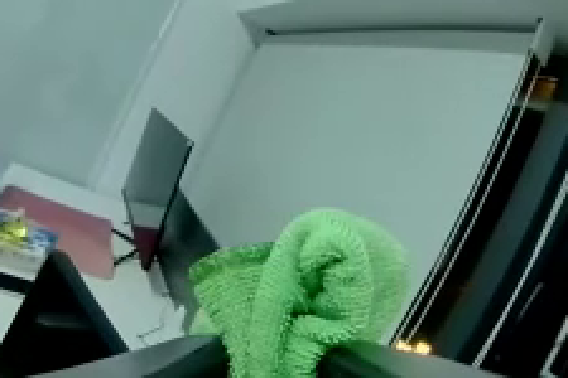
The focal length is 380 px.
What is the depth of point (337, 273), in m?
0.094
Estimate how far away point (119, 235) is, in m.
1.271
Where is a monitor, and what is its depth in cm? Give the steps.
Location: (165, 149)
Edges: (134, 240), (171, 125)
Apparent size = √((171 - 134)² + (240 - 125)²) = 121 px
Physical size ≈ 36.6 cm
Depth = focal length × physical size / apparent size = 380 × 36.6 / 121 = 114.9 cm
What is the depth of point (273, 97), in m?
1.417
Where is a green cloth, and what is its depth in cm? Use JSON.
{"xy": [306, 293], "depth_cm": 9.7}
